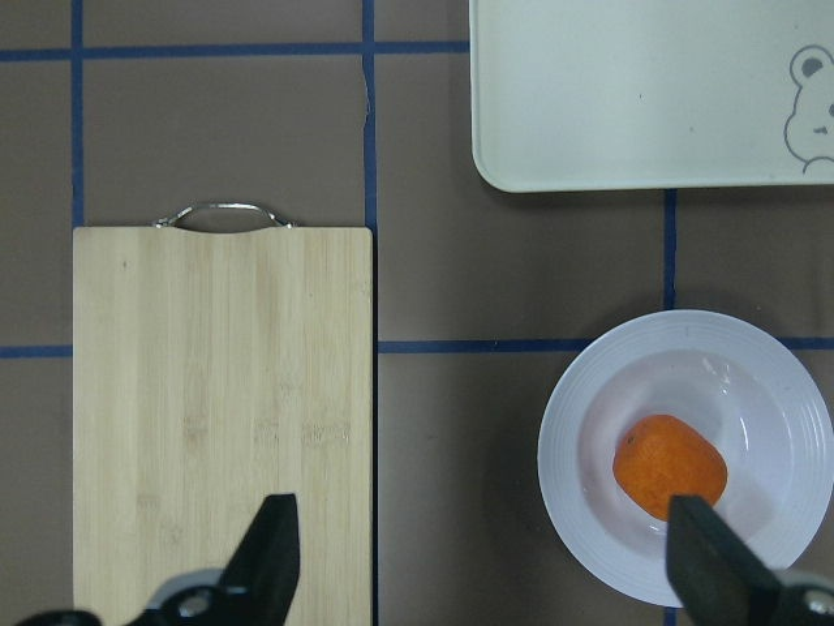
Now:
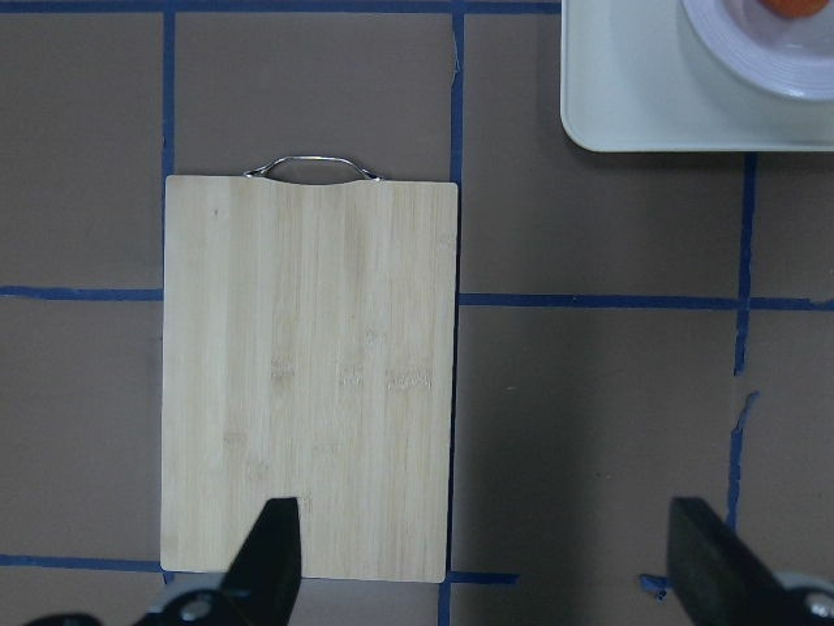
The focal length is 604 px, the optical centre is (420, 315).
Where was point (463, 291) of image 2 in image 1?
[382, 339]
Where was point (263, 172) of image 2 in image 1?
[172, 222]
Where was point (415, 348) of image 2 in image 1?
[331, 400]
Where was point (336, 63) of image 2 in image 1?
[246, 111]
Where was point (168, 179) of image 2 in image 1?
[76, 231]
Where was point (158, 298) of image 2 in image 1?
[68, 354]
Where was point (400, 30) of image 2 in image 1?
[310, 77]
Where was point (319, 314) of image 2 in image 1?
[232, 368]
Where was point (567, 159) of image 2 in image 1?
[483, 201]
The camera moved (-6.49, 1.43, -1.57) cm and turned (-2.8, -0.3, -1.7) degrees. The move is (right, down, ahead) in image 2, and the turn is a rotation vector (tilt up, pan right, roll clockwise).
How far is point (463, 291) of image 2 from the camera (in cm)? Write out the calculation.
Same point in image 1: (382, 339)
Lens distortion: small
Without the rotation = (382, 339) rotated by (2.8, 0.3, 1.7) degrees = (385, 308)
Parallax in x = 385 − 463 = -78 px
Pixels from centre = 385 − 420 = -35 px
Depth = (focal length × move right − pixels from centre × move ahead) / parallax = (604 × (-6.49) − (-35) × (-1.57)) / (-78) = (-3919.96 − 54.95) / (-78) = -3974.91 / (-78) = 51.0 cm
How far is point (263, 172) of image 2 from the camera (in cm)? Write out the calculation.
Same point in image 1: (172, 222)
Lens distortion: small
Without the rotation = (172, 222) rotated by (2.8, 0.3, 1.7) degrees = (177, 184)
Parallax in x = 177 − 263 = -86 px
Pixels from centre = 177 − 420 = -243 px
Depth = (focal length × move right − pixels from centre × move ahead) / parallax = (604 × (-6.49) − (-243) × (-1.57)) / (-86) = (-3919.96 − 381.51) / (-86) = -4301.47 / (-86) = 50.0 cm
